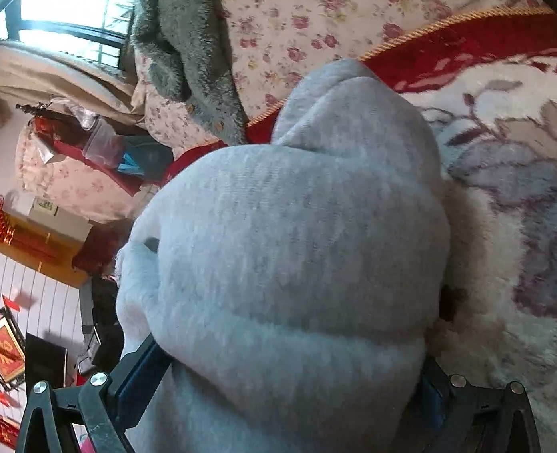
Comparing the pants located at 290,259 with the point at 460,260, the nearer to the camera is the pants located at 290,259.
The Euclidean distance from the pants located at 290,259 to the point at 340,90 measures 64 mm.
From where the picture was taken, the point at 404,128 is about 76 mm away.
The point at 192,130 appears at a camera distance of 658 mm.
